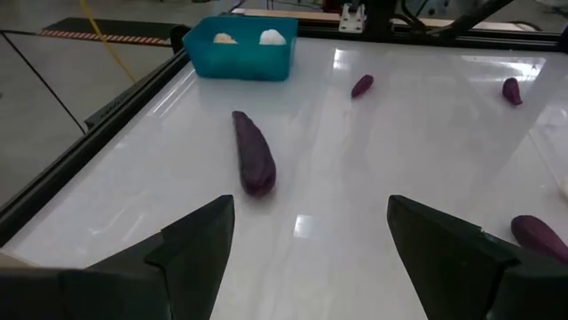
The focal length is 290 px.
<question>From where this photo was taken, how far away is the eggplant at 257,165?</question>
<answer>about 31.2 centimetres</answer>
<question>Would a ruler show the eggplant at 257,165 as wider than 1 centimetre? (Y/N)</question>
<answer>Y</answer>
